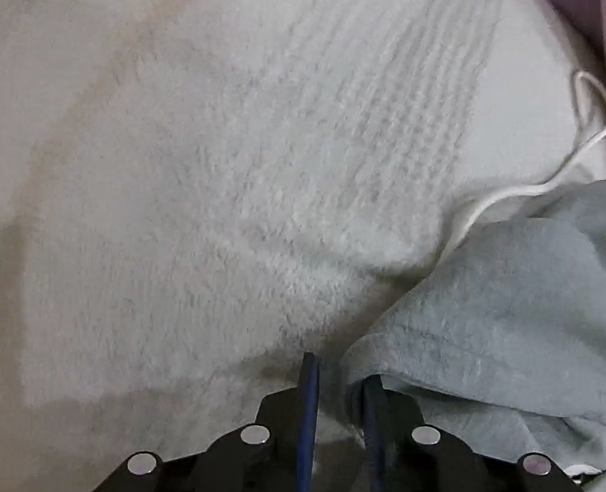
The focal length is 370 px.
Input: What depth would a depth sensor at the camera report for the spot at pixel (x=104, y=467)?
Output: 4.1 inches
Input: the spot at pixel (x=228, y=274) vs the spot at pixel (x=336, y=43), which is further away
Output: The spot at pixel (x=336, y=43)
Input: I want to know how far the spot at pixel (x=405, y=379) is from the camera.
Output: 4.4 inches
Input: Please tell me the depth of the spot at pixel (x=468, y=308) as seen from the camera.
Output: 4.7 inches
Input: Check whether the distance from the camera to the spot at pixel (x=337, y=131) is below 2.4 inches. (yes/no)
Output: No
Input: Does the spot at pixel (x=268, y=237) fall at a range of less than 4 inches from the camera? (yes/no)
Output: No
